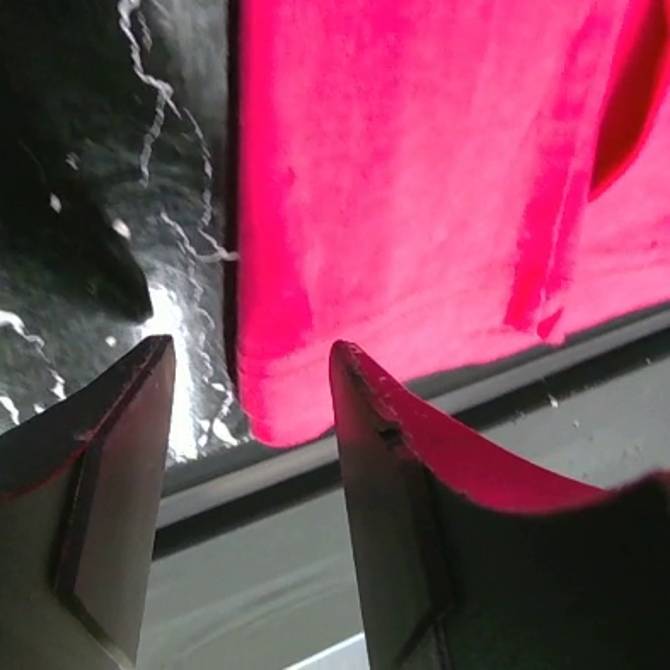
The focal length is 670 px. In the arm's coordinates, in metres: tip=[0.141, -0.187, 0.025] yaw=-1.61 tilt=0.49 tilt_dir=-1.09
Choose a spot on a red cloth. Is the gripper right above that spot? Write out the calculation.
Red cloth: at (498, 40)
Where the gripper would land: (222, 308)
Offset right in the image: about 0.064 m
Offset up in the image: about 0.059 m
Image right, in the arm's axes = (cos(yaw), sin(yaw)) = (cos(-1.61), sin(-1.61)) = (-0.039, -0.999)
Image up, in the arm's axes = (-sin(yaw), cos(yaw)) = (0.999, -0.039)
Move = offset right * image right + offset up * image up = 0.064 * (-0.039, -0.999) + 0.059 * (0.999, -0.039) = (0.056, -0.066) m
Goal = tip + move = (0.141, -0.187) + (0.056, -0.066) = (0.197, -0.253) m
Length of the move = sqrt(0.056^2 + (-0.066)^2) = 0.087 m
Lined up (within 0.02 m)? 0.087 >= 0.02, so no
